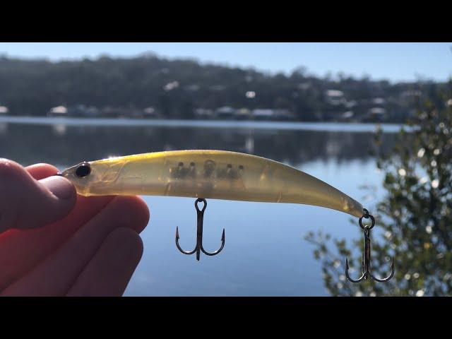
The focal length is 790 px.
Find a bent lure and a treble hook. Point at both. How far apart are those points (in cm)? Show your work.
Bent lure: at (216, 184), depth ~ 25.8 cm
Treble hook: at (367, 254), depth ~ 27.4 cm
Gap across the image ~ 5.8 cm
Depth gap = 27.4 - 25.8 = 1.6 cm
Total distance = sqrt(gap across the image**2 + depth gap**2) = sqrt(5.8**2 + 1.6**2) = 6.0 cm
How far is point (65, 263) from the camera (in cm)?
25.7
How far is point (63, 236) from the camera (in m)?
0.265
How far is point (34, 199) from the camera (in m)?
0.239
